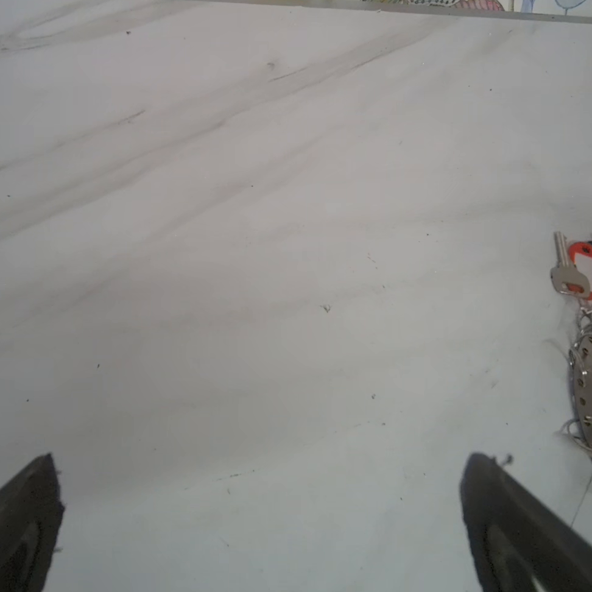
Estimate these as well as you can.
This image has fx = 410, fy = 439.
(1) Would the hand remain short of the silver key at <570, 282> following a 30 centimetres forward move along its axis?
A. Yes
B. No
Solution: B. No
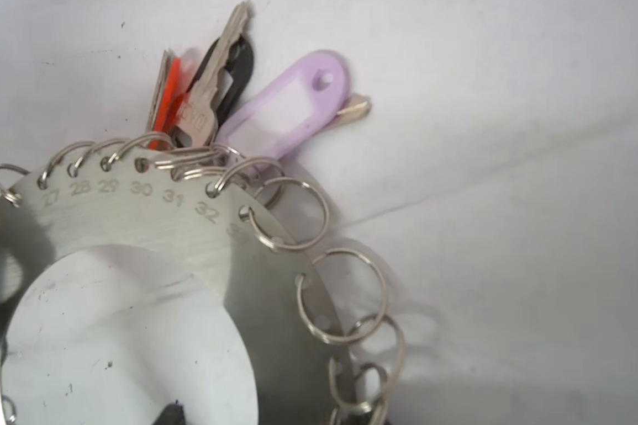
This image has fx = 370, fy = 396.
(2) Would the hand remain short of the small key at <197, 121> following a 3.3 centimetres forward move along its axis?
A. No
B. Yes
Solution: B. Yes
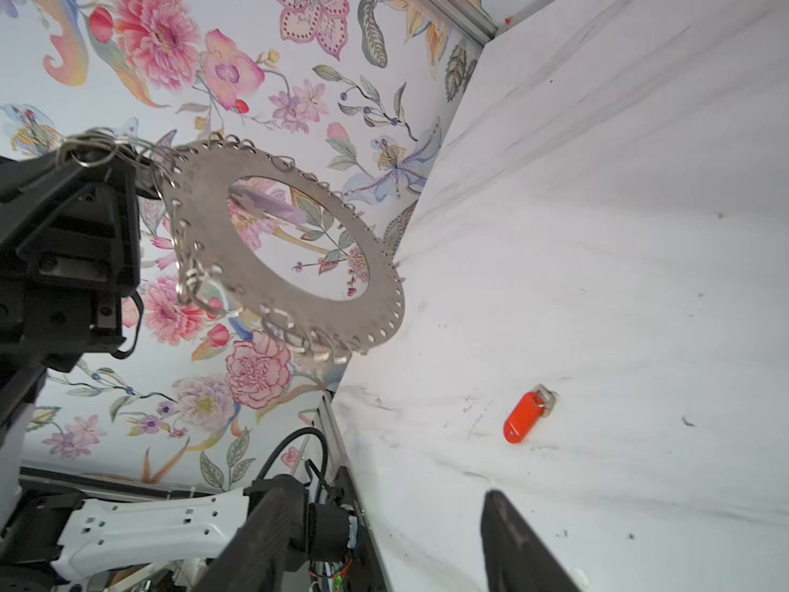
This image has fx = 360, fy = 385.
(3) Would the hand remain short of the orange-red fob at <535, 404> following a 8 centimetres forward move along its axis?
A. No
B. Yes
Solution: B. Yes
